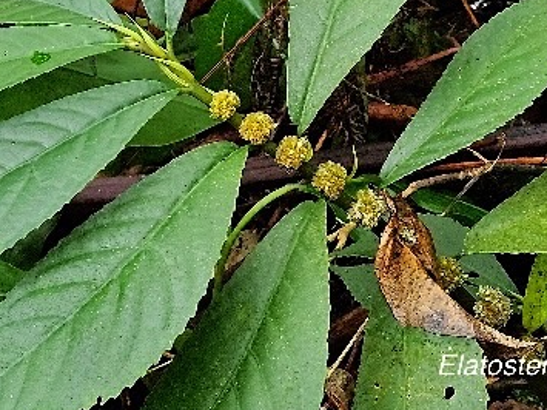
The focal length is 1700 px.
What's the depth of the withered leaf at (x=424, y=284) in this frame? Write numbers in words.
Forty-five centimetres.

Along the viewing direction, how far away is the glossy leaf surface at (x=100, y=301)? Write numbers in words.
Forty-six centimetres.

Between the glossy leaf surface at (x=100, y=301) and the withered leaf at (x=424, y=284), what's the distance? Write numbers in words.
Nine centimetres.

